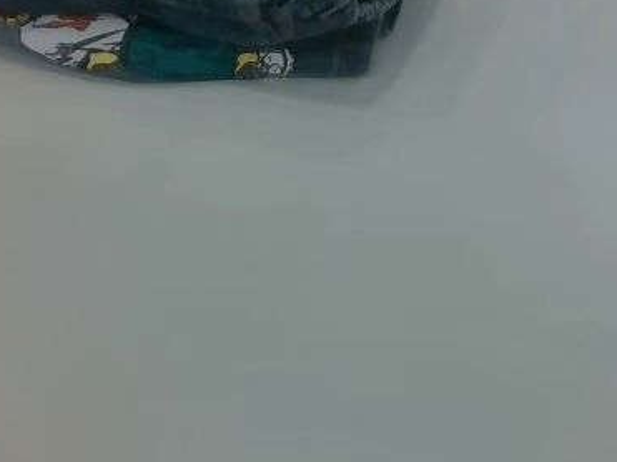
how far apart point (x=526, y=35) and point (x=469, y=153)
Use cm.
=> The 3D distance between point (x=526, y=35) and point (x=469, y=153) comes to 8.6 cm.
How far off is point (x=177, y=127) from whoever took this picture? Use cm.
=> Along the camera's viewing axis, point (x=177, y=127) is 51.4 cm out.
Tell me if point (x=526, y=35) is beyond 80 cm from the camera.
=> Nope.
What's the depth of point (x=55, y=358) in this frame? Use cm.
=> The estimated depth of point (x=55, y=358) from the camera is 44.6 cm.
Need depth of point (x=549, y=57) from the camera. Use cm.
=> In this image, the depth of point (x=549, y=57) is roughly 53.2 cm.
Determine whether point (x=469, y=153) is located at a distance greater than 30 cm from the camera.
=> Yep.
